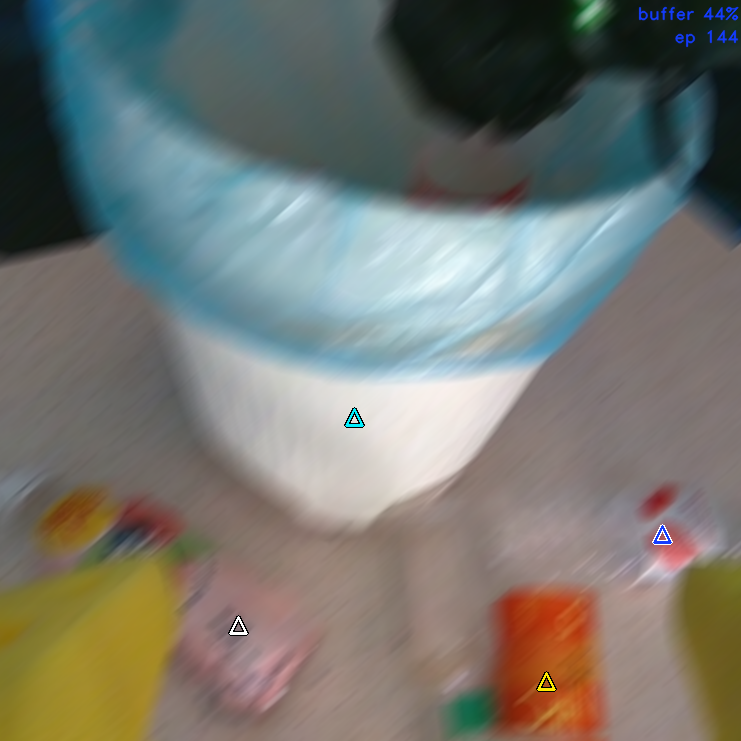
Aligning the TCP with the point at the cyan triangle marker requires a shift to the left.
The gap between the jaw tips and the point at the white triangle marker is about 26.7 cm.
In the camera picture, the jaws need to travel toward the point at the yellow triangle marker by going down.
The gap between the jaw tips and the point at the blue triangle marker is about 35.2 cm.
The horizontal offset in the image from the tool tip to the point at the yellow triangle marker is 7.0 cm to the right.
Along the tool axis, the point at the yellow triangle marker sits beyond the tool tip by 15.2 cm.
